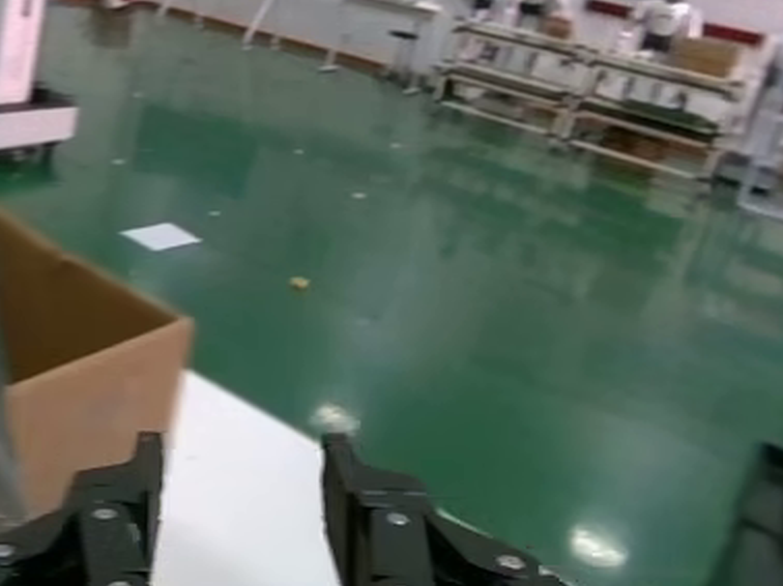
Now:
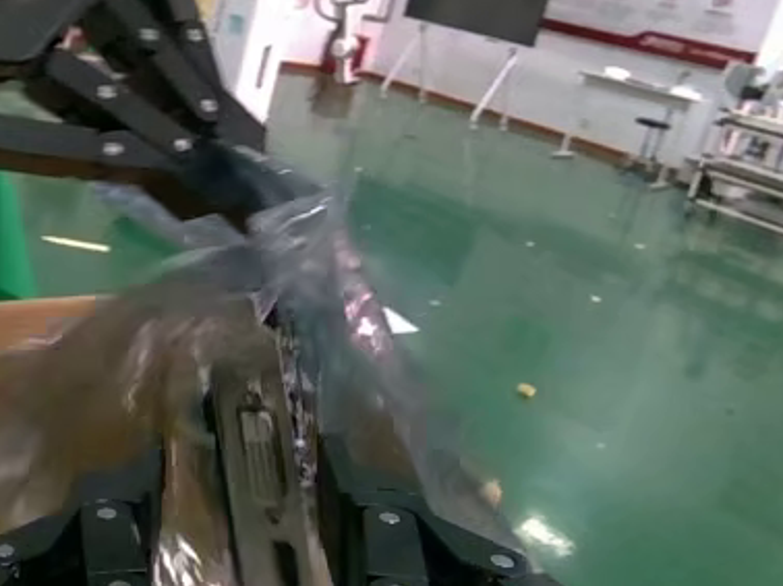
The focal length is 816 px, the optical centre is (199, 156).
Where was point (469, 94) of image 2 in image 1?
[241, 17]
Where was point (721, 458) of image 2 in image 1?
[465, 320]
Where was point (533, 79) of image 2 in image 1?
out of view
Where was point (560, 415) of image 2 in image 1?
[331, 301]
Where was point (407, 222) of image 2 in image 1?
[188, 142]
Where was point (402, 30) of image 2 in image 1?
out of view
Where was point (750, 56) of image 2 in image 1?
out of view
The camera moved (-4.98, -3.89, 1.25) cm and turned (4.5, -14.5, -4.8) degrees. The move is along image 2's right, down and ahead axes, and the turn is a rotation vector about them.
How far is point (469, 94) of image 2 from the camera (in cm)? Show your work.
Match in image 1: (241, 17)
Lens distortion: small
Corrected for the turn = (241, 17) rotated by (-4.5, 14.5, 4.8) degrees = (463, 90)
Shift in x = 463 - 469 = -6 px, too small to triangulate
Estimated depth ≈ 706.6 cm
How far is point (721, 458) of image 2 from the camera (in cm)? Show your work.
Match in image 1: (465, 320)
Lens distortion: too large to triangulate
Estimated depth ≈ 245.0 cm
